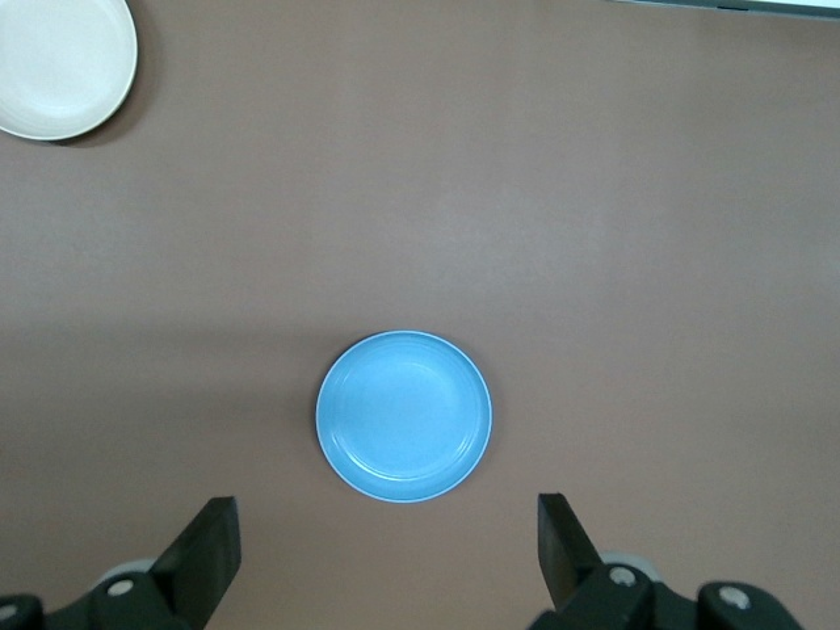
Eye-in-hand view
- How far are the fingers' ends from the blue plate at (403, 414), in cm? Tell me briefly.
- Close to 42.5 cm.
